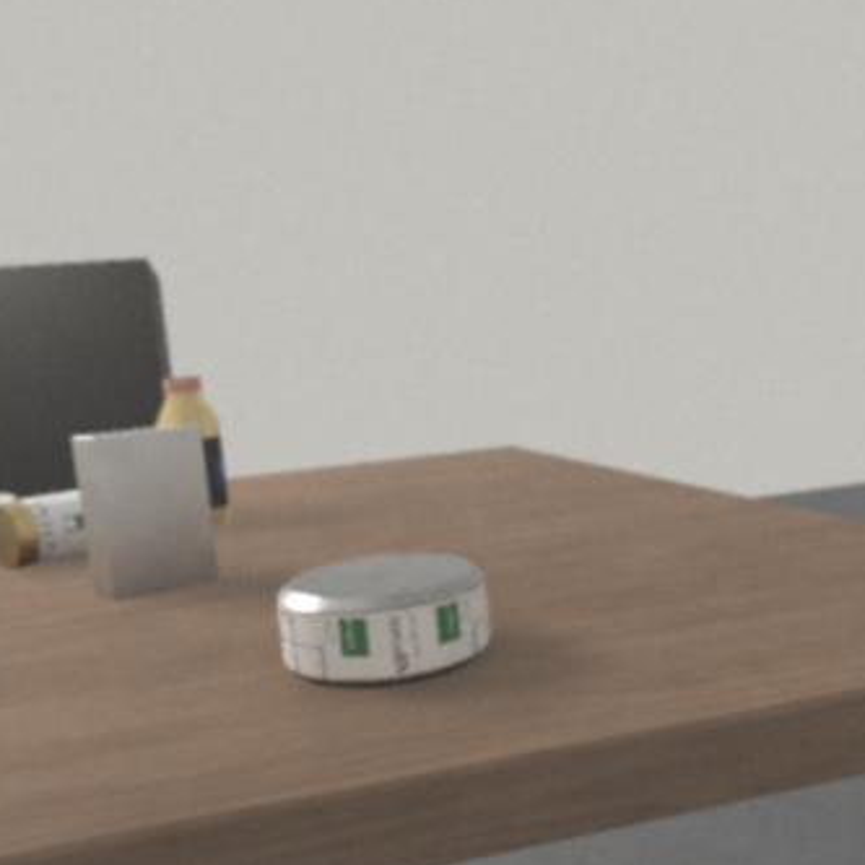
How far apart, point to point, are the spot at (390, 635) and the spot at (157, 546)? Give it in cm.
26 cm

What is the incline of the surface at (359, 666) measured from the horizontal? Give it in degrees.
90 degrees

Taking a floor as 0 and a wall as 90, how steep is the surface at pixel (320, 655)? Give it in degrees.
90 degrees

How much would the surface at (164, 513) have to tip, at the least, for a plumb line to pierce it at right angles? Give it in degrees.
90 degrees

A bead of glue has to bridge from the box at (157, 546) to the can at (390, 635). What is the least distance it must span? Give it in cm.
18 cm

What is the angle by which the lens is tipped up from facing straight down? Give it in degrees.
86 degrees

